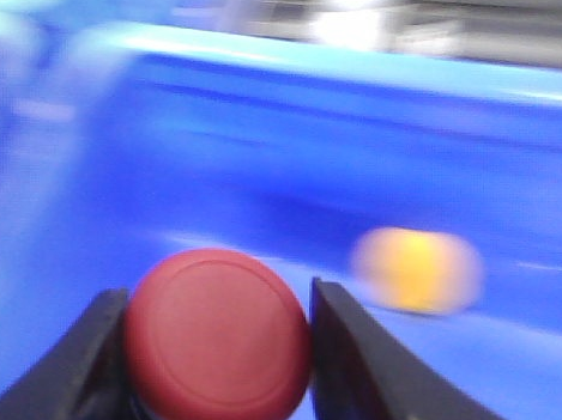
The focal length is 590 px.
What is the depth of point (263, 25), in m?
0.424
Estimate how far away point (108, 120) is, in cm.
28.3
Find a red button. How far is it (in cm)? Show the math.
Location: (218, 335)
Opposite edges: (125, 347), (309, 347)
Size in pixels = 309 - 125 = 184 px
True size ≈ 3.2 cm
Distance from the camera = focal length · true size / size in pixels = 590 · 3.2 / 184 = 10.3 cm
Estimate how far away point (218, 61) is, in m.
0.239
